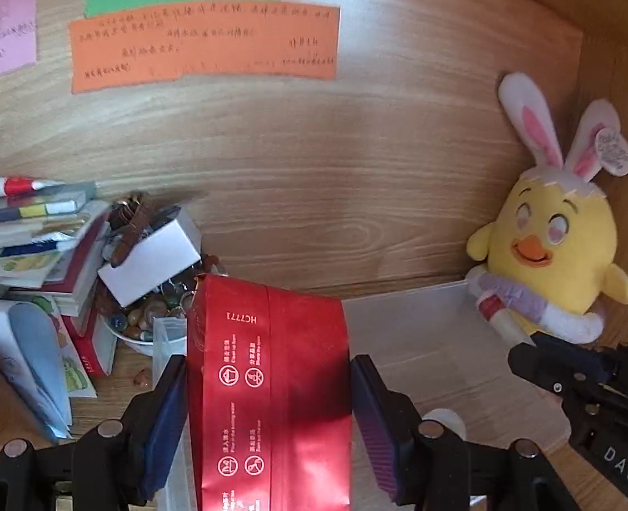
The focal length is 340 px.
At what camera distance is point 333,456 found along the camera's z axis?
3.68 inches

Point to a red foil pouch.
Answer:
[272,445]

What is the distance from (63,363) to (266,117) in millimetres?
250

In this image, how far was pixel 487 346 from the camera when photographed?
257 millimetres

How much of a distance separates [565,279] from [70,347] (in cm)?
41.9

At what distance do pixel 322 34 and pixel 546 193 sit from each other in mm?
249

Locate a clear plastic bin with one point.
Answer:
(428, 356)

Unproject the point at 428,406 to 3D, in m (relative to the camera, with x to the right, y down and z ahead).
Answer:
(0.099, 0.123, 0.255)

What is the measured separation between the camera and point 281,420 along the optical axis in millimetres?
93

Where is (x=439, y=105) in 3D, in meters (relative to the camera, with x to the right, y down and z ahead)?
(0.123, -0.142, 0.288)

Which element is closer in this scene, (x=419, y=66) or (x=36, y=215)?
(x=36, y=215)

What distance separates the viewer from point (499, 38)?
254 millimetres

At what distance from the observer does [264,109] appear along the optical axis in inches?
10.01

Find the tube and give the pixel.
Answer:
(502,320)

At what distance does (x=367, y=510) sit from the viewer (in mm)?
180

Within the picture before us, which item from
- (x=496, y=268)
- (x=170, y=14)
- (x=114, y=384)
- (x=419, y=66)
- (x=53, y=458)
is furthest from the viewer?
(x=496, y=268)

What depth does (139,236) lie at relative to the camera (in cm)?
20.7

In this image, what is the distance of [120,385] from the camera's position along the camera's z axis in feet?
0.767

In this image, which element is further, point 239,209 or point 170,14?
point 239,209

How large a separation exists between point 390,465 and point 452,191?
33.1 centimetres
